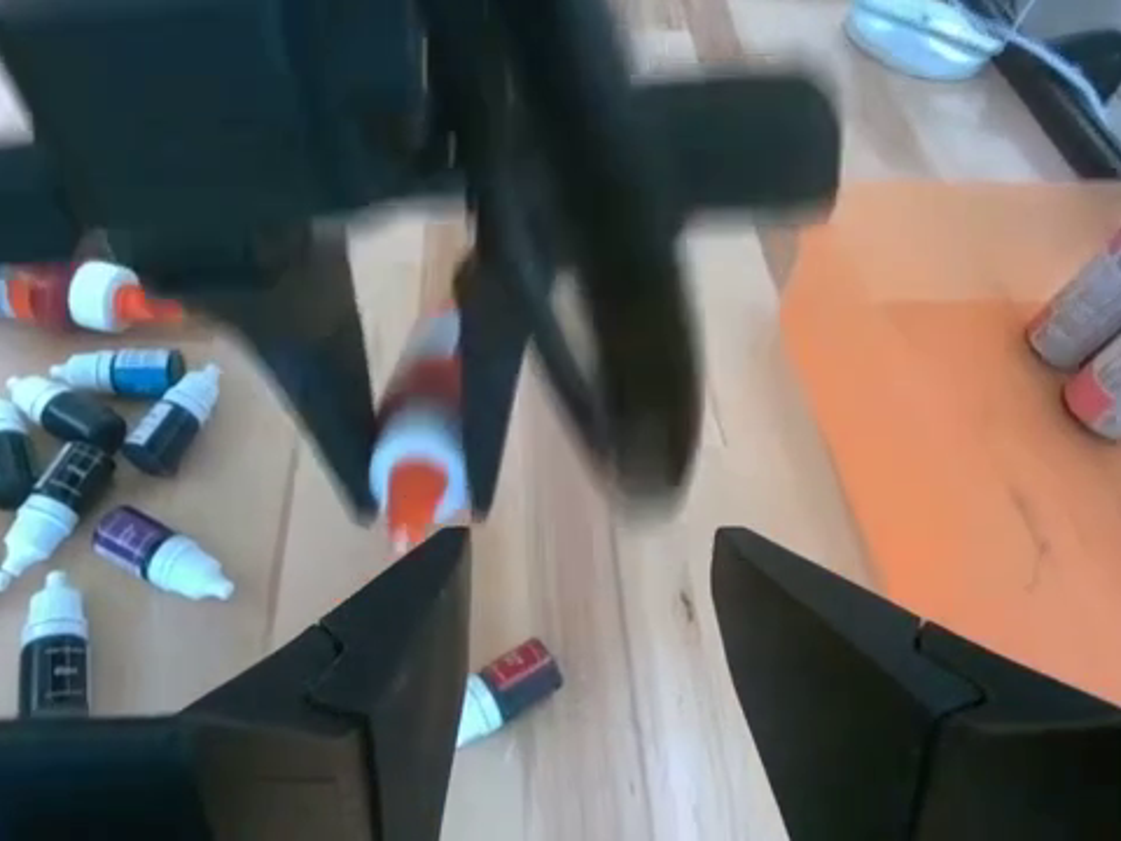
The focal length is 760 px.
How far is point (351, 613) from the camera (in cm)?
7.8
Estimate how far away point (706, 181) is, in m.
0.137
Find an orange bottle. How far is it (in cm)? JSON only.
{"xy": [59, 295], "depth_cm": 29.6}
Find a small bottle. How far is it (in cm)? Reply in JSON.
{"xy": [136, 540], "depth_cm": 25.1}
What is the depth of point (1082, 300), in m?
0.345
